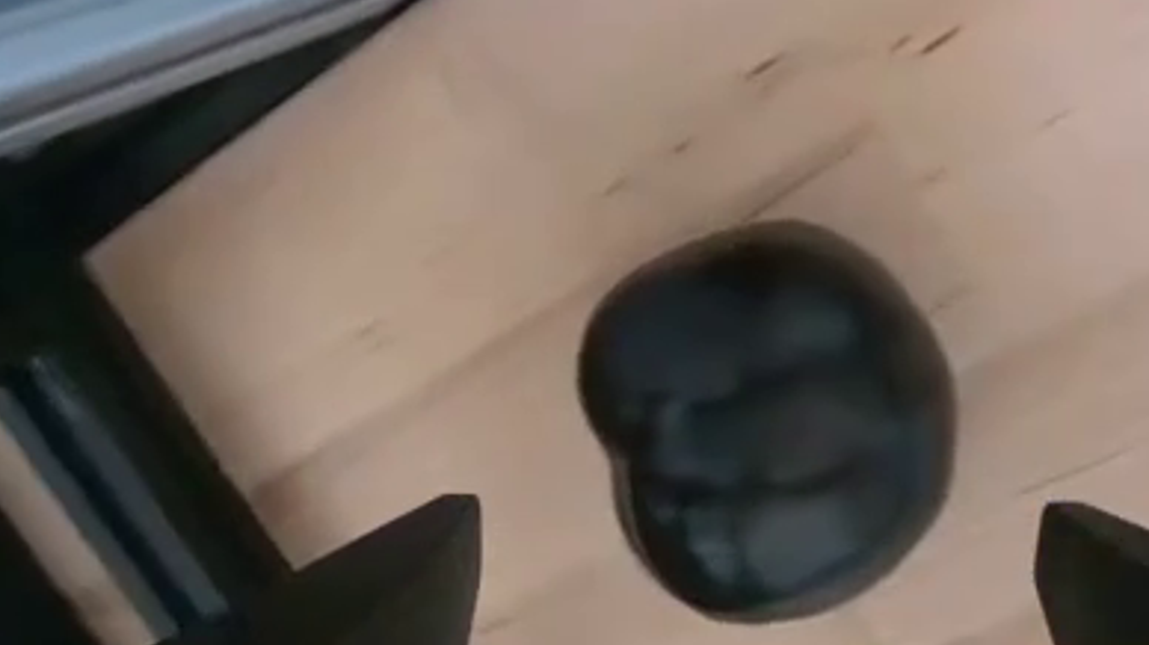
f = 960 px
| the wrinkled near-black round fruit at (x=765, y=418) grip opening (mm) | 47 |
